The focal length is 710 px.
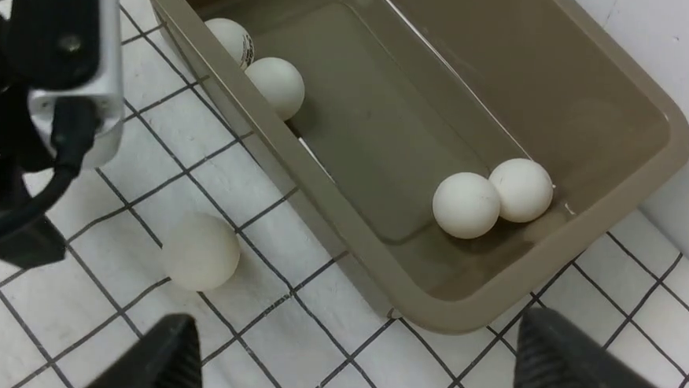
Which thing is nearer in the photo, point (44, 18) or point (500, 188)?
point (44, 18)

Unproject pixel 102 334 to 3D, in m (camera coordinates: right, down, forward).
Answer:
(-0.122, 0.071, 0.360)

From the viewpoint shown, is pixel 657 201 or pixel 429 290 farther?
pixel 657 201

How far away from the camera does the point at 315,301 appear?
15.72 inches

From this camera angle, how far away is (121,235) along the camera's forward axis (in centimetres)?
38.7

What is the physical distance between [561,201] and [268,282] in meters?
0.204

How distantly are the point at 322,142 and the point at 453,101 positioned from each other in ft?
0.348

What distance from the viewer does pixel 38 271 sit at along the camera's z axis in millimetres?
367

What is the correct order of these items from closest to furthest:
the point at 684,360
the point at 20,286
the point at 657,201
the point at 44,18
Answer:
the point at 44,18
the point at 20,286
the point at 684,360
the point at 657,201

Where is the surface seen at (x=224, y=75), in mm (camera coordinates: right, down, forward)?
(-59, -58, 347)

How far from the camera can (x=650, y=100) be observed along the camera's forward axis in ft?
1.372

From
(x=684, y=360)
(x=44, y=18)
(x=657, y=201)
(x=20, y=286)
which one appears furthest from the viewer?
(x=657, y=201)

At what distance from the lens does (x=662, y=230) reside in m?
0.491

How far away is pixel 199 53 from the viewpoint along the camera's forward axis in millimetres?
351

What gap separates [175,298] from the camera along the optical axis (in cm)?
37.9

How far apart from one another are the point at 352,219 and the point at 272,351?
9.8cm

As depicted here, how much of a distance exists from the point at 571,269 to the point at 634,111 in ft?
0.345

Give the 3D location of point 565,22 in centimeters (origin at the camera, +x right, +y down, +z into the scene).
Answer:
(13.4, -10.5, 43.5)

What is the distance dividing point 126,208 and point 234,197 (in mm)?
61

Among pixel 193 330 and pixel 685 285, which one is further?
pixel 685 285

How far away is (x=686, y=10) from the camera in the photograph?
1.335 ft

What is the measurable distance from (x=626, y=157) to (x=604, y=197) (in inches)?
2.84

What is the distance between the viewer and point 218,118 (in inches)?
17.32
